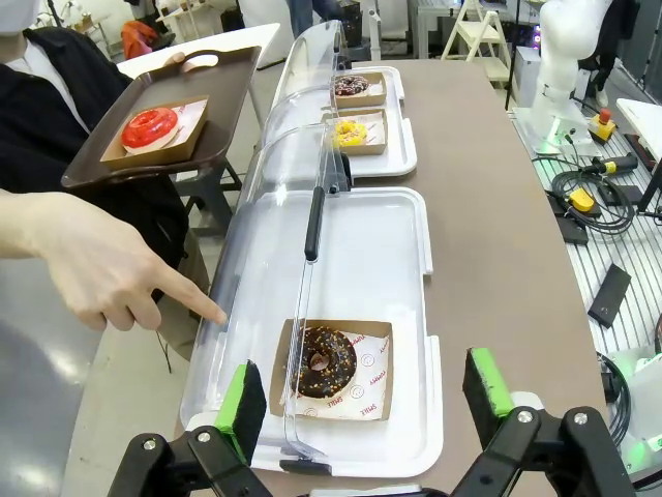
Please tell me whether the surface at (515, 86) or the surface at (361, 38) is farther from the camera.
The surface at (361, 38).
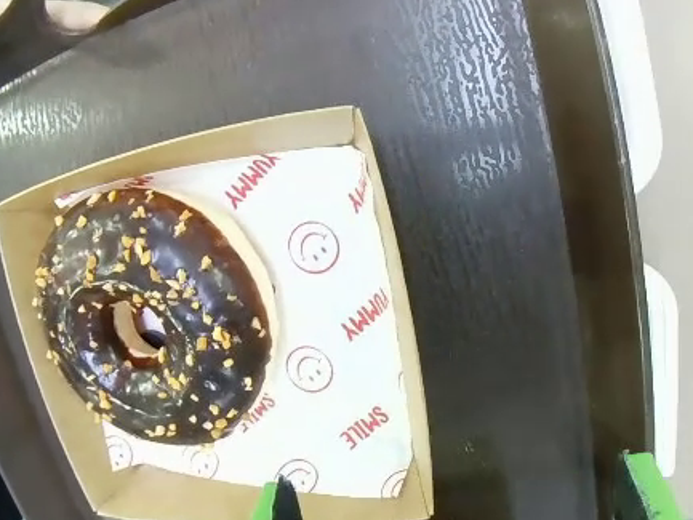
Please tell me whether the surface at (258, 68) or the surface at (644, 34) is farther from the camera.
The surface at (644, 34).
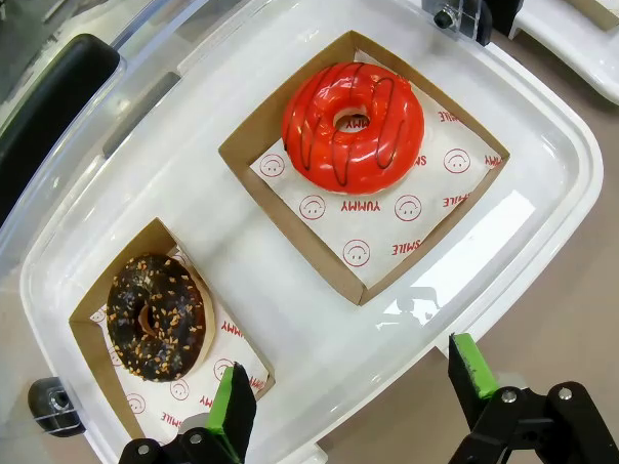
Please tell me whether the surface at (43, 395) or the surface at (585, 132) is farther from the camera.
The surface at (43, 395).
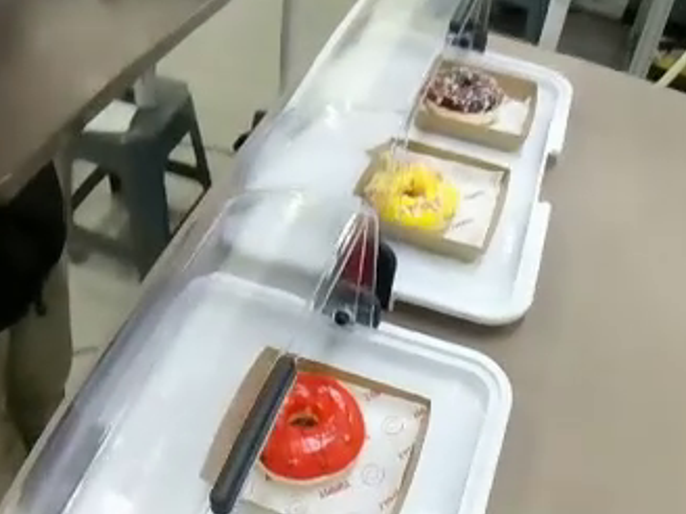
Please tell me whether the surface at (584, 418) or the surface at (105, 301) is farther from the camera.
The surface at (105, 301).
